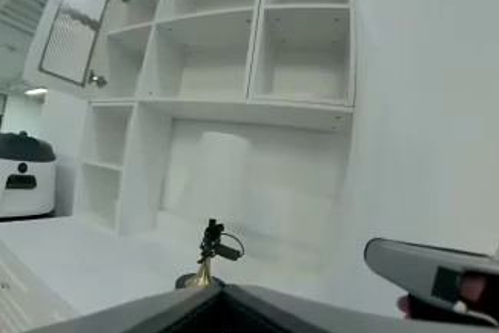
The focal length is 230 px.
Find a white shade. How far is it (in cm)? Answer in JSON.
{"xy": [215, 191], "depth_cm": 46.3}
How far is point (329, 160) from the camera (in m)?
0.774
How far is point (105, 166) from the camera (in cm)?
86.1
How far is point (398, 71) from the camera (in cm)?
69.6
